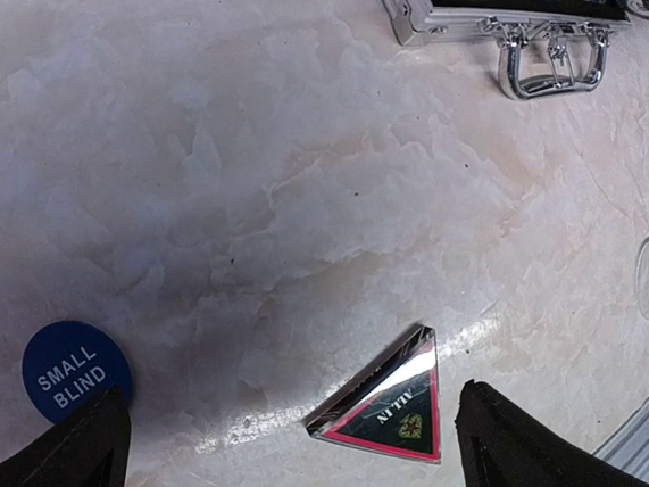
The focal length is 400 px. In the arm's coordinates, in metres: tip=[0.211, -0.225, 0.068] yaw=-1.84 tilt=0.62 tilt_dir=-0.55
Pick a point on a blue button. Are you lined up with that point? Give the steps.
Blue button: pixel (72, 361)
Going straight down, the gripper lands at: (259, 360)
Gap right in the image: about -0.078 m
Gap up in the image: about -0.001 m
Image right, in the arm's axes = (cos(yaw), sin(yaw)) = (cos(-1.84), sin(-1.84)) = (-0.266, -0.964)
Image up, in the arm's axes = (-sin(yaw), cos(yaw)) = (0.964, -0.266)
Move = gap right * image right + gap up * image up = -0.078 * (-0.266, -0.964) + (-0.001) * (0.964, -0.266) = (0.020, 0.075) m
Target = tip + move = (0.211, -0.225) + (0.020, 0.075) = (0.231, -0.150) m
Distance to move = sqrt(0.020^2 + 0.075^2) = 0.078 m
Lined up (within 0.02 m)? 0.078 >= 0.02, so no
